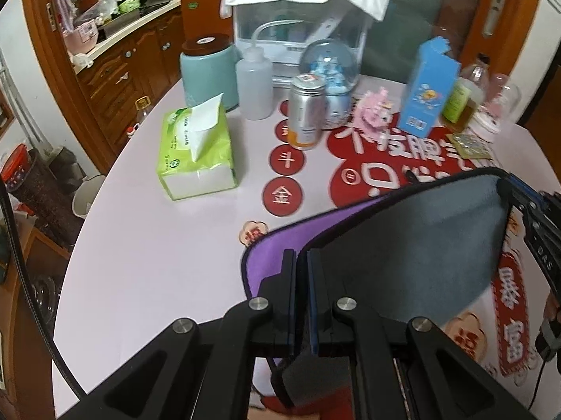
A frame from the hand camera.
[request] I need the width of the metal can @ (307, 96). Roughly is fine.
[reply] 6 centimetres.
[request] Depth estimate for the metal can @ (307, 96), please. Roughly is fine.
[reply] 31 centimetres.
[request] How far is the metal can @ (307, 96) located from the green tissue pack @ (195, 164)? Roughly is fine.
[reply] 17 centimetres.
